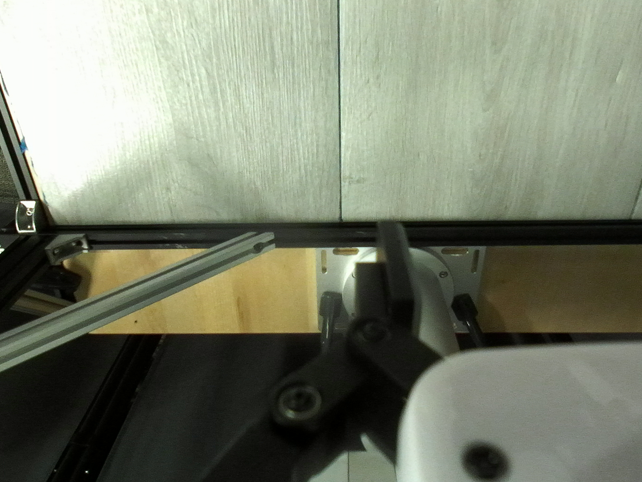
Operator: Which of these is closer to the viewer: the spot at (317, 223) or the spot at (372, 396)?
Robot: The spot at (372, 396).
Operator: At what distance from the camera does the spot at (123, 233) appear?
Robot: 51.2cm.
Operator: Of the spot at (362, 322) and the spot at (483, 414), which one is farther from the camera?
Robot: The spot at (362, 322).
Operator: Which object lies further away from the lens, the spot at (223, 299) or the spot at (306, 169)?
Robot: The spot at (223, 299).
